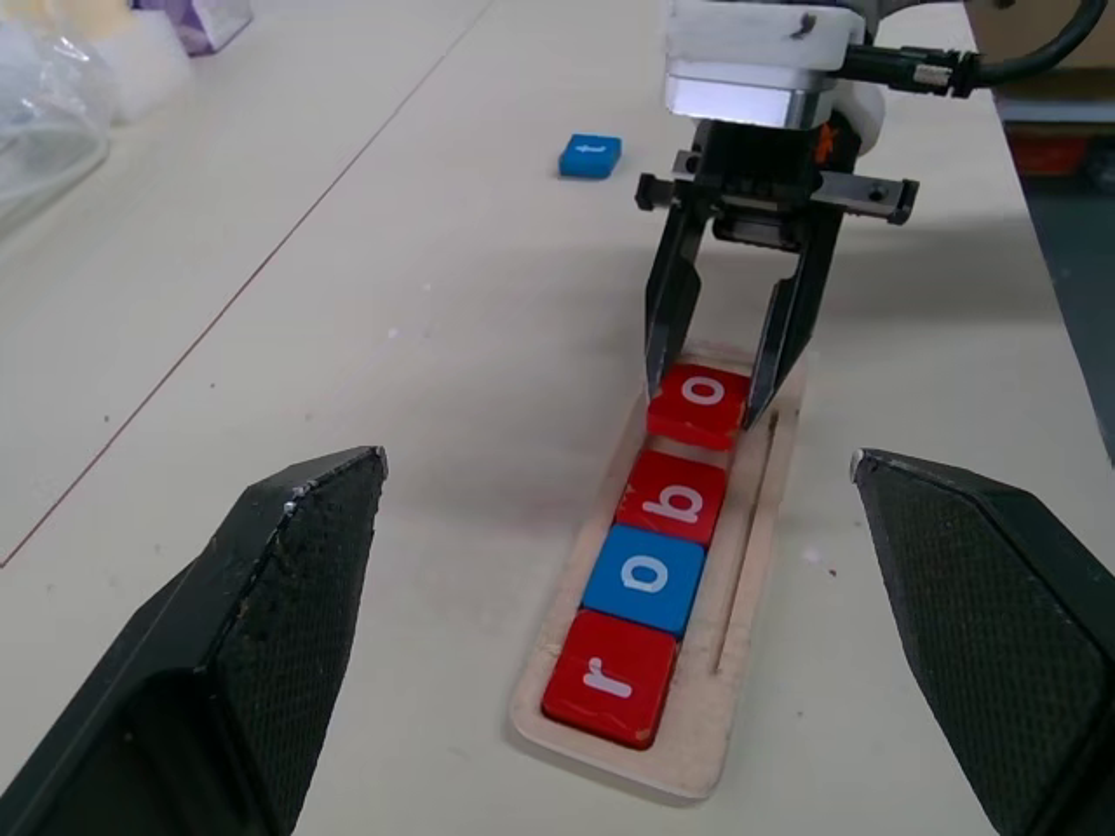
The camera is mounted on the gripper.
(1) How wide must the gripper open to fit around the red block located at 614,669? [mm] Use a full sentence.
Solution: Side to side, the width of the red block located at 614,669 is about 31 millimetres.
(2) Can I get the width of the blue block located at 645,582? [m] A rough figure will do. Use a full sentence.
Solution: Measured across, the blue block located at 645,582 comes to 0.03 metres.
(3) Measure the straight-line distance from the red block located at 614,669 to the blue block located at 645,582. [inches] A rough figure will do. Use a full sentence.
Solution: A string stretched from the red block located at 614,669 to the blue block located at 645,582 would measure 1 inch.
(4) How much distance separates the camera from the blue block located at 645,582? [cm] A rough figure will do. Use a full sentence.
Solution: In camera coordinates, the blue block located at 645,582 has a depth of 21 centimetres.
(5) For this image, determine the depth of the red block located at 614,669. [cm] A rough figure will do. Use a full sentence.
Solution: The depth of the red block located at 614,669 is 19 centimetres.
